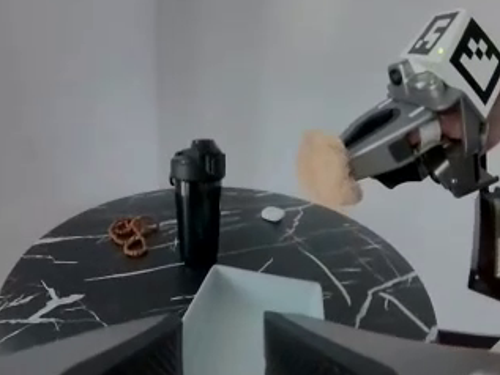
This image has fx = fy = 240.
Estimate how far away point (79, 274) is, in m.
0.36
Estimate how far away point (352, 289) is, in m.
0.35
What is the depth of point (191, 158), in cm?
33.9
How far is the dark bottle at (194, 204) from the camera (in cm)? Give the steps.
Real size ≈ 7.0 cm
Opposite edges: (175, 204), (220, 204)
Size in the image = 220 - 175 = 45 px
Distance from the camera = focal length · real size / size in the image = 240 · 7.0 / 45 = 37.3 cm
